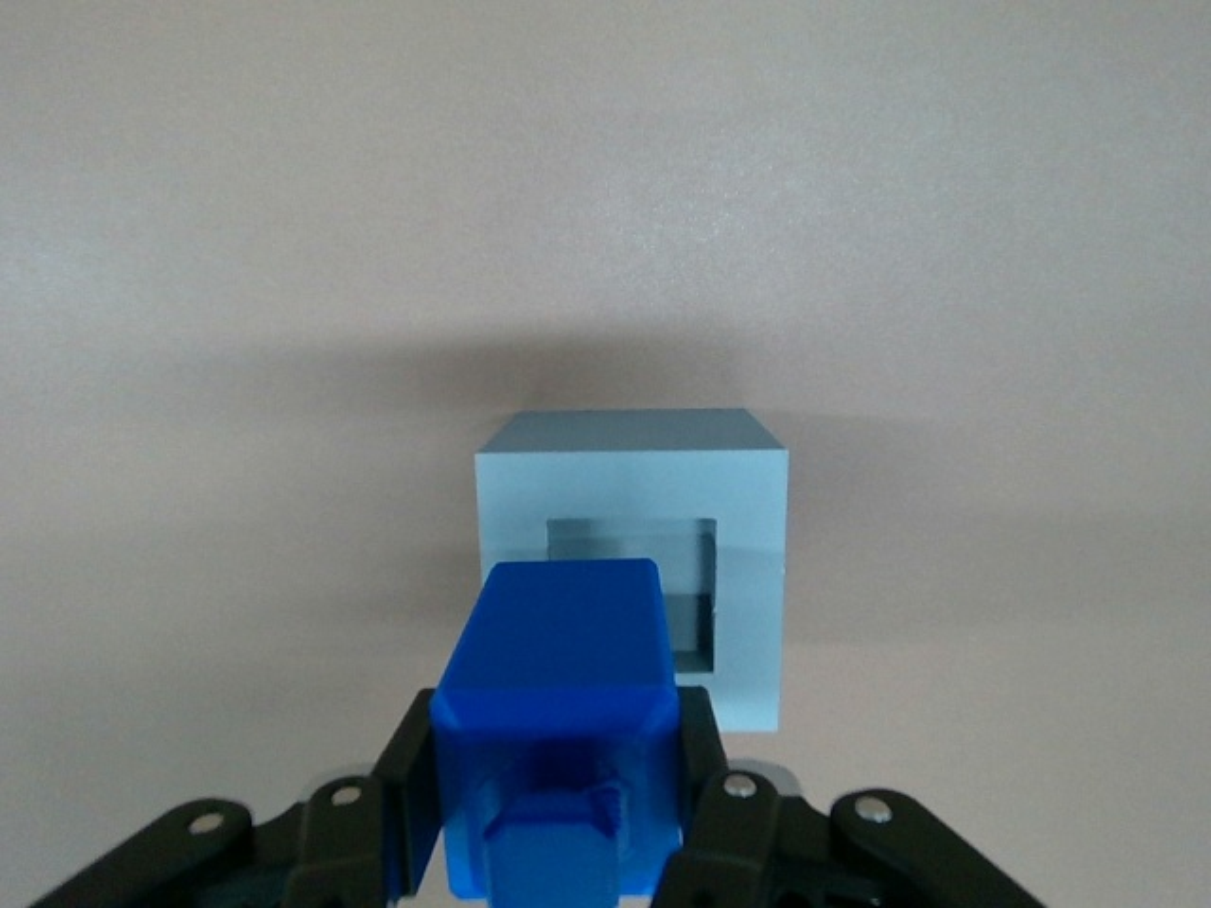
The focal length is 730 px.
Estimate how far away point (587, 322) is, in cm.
27.8
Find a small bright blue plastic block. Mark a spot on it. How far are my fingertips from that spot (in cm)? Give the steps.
Where the fingertips would meet: at (568, 705), depth ≈ 15.5 cm
Small bright blue plastic block: at (557, 714), depth ≈ 13.2 cm
Forward = object depth − fingertip depth = 13.2 − 15.5 = -2.3 cm
Right of the fingertips ≈ -0.1 cm
Down from the fingertips ≈ -0.6 cm
Distance = √(forward² + right² + down²) = √((-2.3)² + (-0.1)² + (-0.6)²) = 2.4 cm
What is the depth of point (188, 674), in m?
0.312
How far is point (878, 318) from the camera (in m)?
0.276
